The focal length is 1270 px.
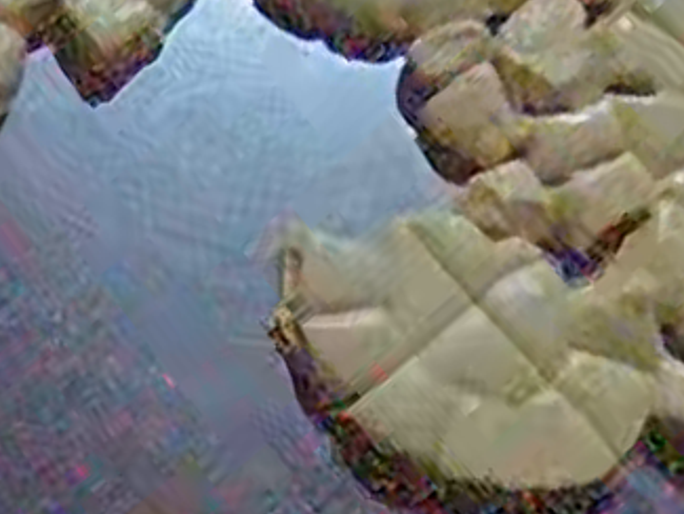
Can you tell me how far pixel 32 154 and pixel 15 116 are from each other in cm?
2.0

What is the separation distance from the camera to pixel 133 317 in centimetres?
53.1

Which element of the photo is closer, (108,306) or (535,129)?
(108,306)

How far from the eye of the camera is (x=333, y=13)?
0.590 metres

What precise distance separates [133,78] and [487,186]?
16.2cm

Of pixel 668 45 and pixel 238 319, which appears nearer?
pixel 238 319

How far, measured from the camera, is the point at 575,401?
558 millimetres

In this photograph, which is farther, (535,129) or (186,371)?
(535,129)

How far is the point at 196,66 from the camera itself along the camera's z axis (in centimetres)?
57.3

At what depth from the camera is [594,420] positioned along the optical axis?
1.823 feet

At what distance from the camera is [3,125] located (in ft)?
1.793

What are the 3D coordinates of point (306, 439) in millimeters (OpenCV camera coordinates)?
(-16, 73, 524)

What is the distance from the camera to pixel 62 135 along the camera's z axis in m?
0.550

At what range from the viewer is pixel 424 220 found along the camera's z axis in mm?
568

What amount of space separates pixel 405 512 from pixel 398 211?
0.422 ft

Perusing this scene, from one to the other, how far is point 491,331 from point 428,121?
0.319 feet

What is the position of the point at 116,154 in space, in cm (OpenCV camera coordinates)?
(-9.9, -4.5, 55.4)

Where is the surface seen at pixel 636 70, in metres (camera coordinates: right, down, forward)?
(0.127, -0.083, 0.599)

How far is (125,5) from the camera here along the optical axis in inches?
22.58

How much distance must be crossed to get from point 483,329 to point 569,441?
0.055m

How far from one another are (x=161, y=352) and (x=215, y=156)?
0.093m
